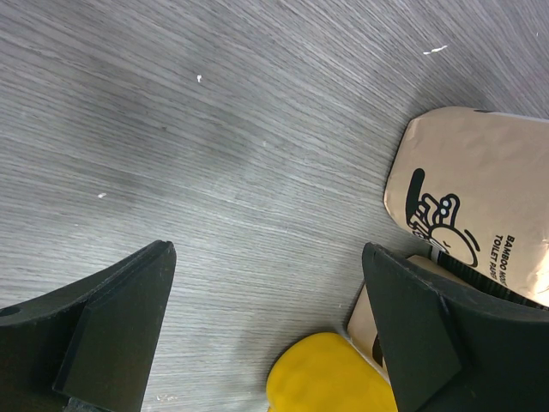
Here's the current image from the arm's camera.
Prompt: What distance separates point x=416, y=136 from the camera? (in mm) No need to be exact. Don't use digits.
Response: two hundred twenty-five millimetres

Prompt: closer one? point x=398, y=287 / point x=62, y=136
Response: point x=398, y=287

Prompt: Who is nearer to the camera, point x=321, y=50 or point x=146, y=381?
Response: point x=146, y=381

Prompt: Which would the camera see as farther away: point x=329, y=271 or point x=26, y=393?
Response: point x=329, y=271

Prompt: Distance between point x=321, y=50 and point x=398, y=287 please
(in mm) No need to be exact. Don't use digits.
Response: one hundred thirty-four millimetres

